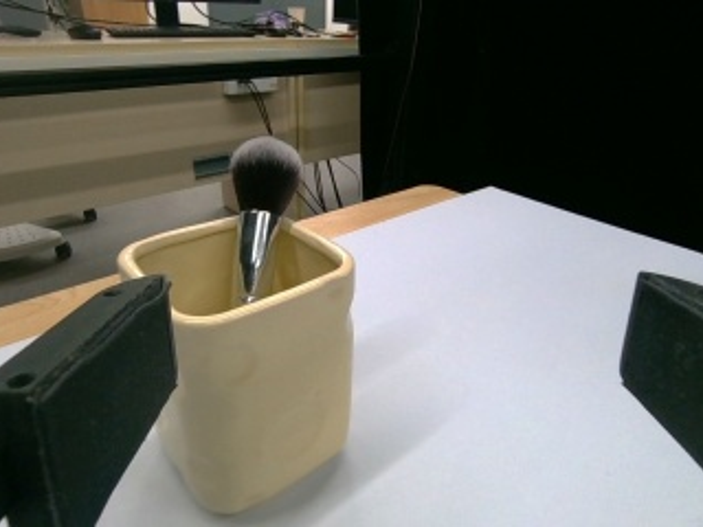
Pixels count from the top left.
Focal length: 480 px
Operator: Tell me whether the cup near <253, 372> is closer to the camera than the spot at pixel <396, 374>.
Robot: yes
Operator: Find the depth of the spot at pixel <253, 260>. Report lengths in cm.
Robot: 22.0 centimeters
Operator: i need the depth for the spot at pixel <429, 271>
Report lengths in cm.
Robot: 42.8 centimeters
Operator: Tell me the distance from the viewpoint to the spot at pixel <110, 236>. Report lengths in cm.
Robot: 188.3 centimeters
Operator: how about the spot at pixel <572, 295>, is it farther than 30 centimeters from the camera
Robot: yes
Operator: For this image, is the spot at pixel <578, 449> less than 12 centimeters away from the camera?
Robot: no
